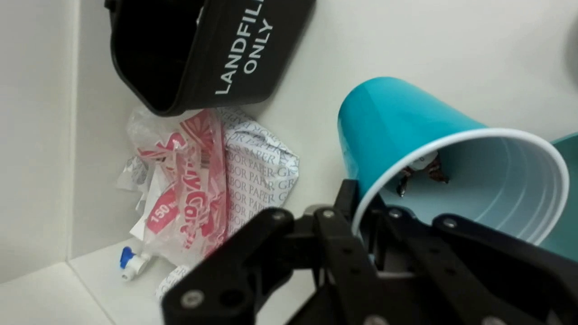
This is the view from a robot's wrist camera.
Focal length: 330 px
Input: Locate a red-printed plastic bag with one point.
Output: column 185, row 193
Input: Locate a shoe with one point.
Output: Not found
